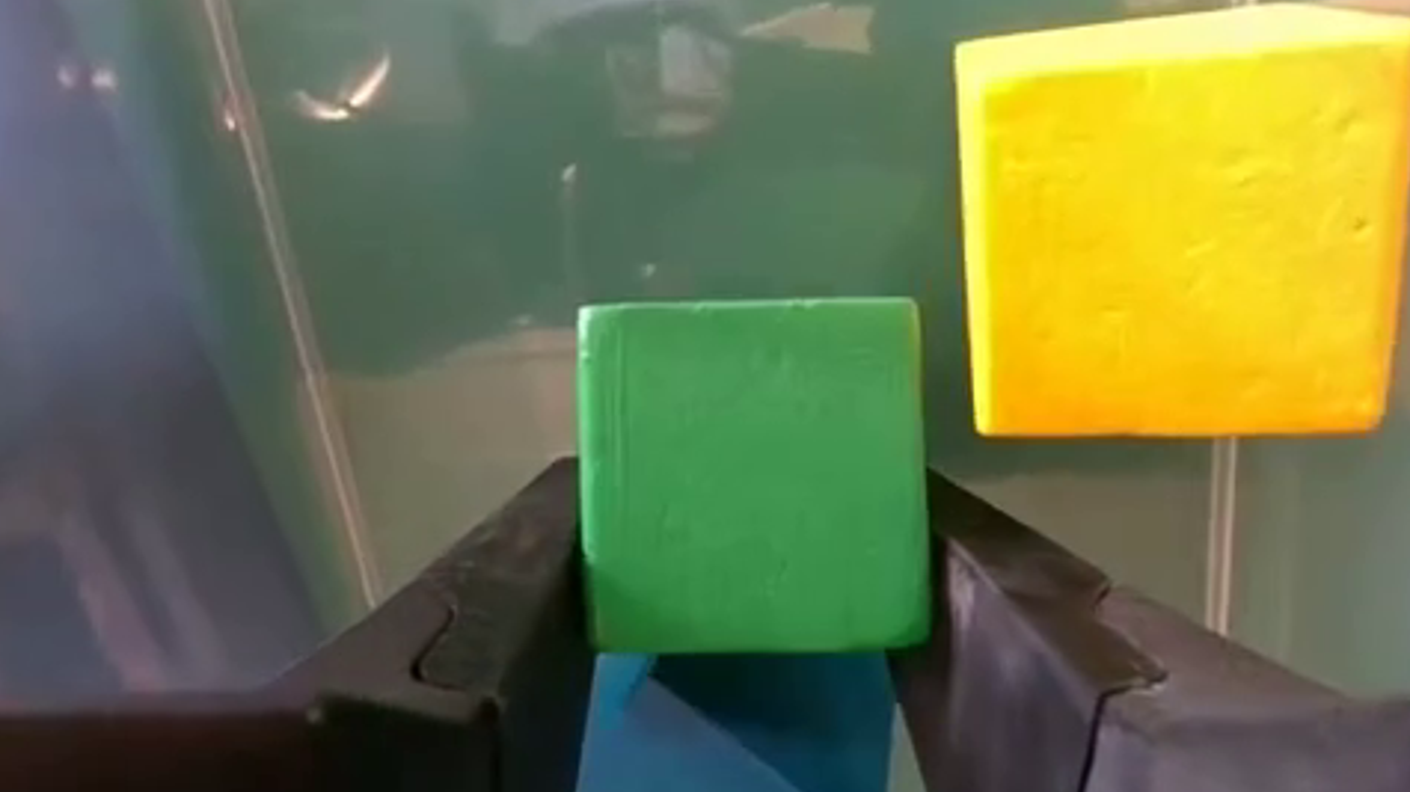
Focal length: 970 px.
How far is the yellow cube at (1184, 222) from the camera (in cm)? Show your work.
True size ~ 3.3 cm
Endpoints: (962, 229), (1407, 216)
Apparent size = sqrt((1407 - 962)**2 + (229 - 216)**2) = 445 px
Distance = focal length * true size / apparent size = 970 * 3.3 / 445 = 7.2 cm
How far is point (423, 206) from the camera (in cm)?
12.6
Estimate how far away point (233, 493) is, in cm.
15.2
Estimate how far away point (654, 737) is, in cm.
9.1
